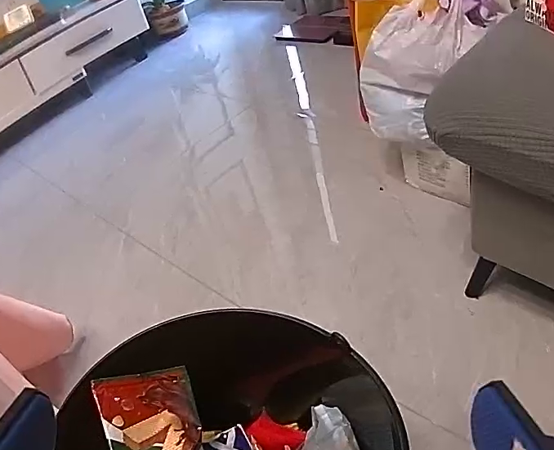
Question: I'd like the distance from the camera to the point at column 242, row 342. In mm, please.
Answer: approximately 348 mm

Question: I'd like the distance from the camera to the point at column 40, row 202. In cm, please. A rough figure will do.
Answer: approximately 141 cm

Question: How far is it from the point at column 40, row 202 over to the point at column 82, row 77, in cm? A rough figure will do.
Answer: approximately 78 cm

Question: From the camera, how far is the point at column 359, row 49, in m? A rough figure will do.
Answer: approximately 1.14 m

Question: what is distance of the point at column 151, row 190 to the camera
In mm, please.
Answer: approximately 1295 mm

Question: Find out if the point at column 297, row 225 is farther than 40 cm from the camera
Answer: yes

